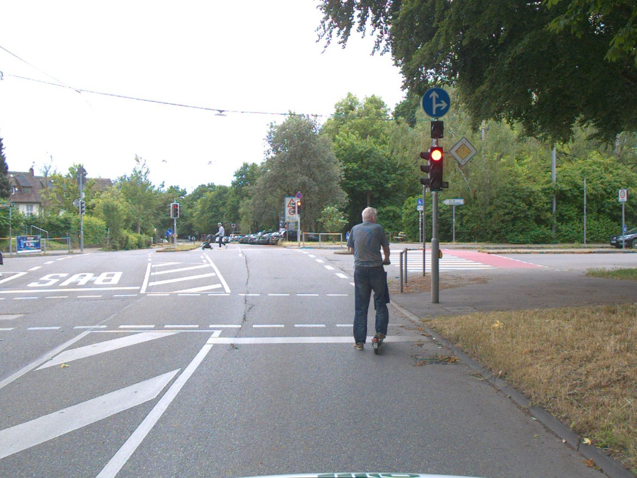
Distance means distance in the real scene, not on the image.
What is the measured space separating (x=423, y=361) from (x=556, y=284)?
957cm

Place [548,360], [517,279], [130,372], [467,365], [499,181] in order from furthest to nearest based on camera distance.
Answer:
[499,181]
[517,279]
[467,365]
[130,372]
[548,360]

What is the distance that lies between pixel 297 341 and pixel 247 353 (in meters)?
1.02

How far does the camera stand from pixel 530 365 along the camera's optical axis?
650 centimetres

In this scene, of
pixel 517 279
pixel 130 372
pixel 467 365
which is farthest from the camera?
pixel 517 279

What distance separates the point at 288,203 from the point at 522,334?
155ft

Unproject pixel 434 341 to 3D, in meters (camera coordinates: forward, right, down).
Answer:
(9.15, 1.66, 1.40)

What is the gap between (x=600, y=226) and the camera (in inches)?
1723

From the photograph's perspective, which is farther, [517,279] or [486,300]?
[517,279]

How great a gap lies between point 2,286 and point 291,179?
3577 centimetres

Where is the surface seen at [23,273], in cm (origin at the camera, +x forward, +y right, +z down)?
(2196, -995, 110)

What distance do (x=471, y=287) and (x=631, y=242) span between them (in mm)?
27579

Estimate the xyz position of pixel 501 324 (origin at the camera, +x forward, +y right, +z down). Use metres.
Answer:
(8.55, 2.45, 1.09)

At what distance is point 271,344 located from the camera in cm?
886

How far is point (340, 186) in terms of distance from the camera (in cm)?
5438

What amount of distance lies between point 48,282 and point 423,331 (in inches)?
503

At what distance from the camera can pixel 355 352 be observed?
832cm

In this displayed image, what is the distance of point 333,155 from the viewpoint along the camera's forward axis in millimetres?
52803

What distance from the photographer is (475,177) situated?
44051 millimetres

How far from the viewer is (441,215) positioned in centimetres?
4476

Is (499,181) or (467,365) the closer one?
(467,365)

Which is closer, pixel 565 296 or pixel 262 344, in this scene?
pixel 262 344

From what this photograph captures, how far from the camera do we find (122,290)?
1606 cm
